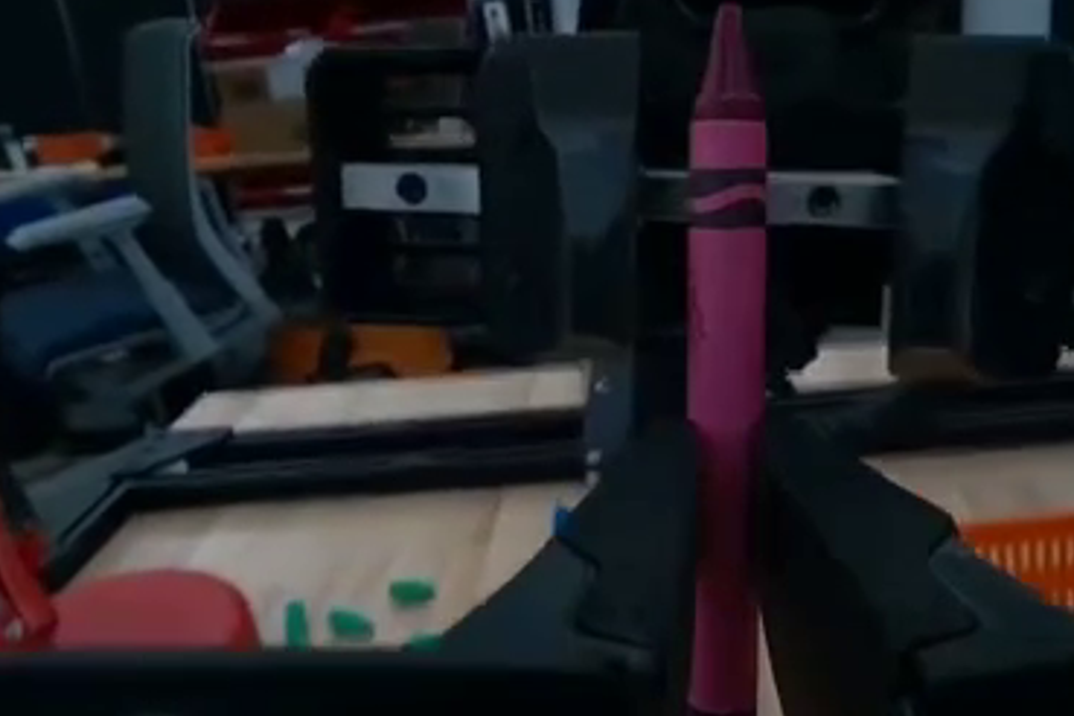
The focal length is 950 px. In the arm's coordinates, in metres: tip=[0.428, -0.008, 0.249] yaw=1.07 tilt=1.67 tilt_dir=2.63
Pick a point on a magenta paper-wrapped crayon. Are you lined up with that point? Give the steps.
Magenta paper-wrapped crayon: pixel (729, 112)
Where the gripper would land if it went straight down: (742, 463)
Offset right in the image ≈ 0.002 m
Offset up in the image ≈ 0.001 m
Image right, in the arm's axes = (cos(yaw), sin(yaw)) = (cos(1.07), sin(1.07)) = (0.480, 0.877)
Image up, in the arm's axes = (-sin(yaw), cos(yaw)) = (-0.877, 0.480)
Move = offset right * image right + offset up * image up = 0.002 * (0.480, 0.877) + 0.001 * (-0.877, 0.480) = (0.000, 0.002) m
New position = tip + move = (0.428, -0.008) + (0.000, 0.002) = (0.428, -0.006) m
Length of the move = sqrt(0.000^2 + 0.002^2) = 0.002 m
Lined up (within 0.02 m)? 0.002 < 0.02, so yes
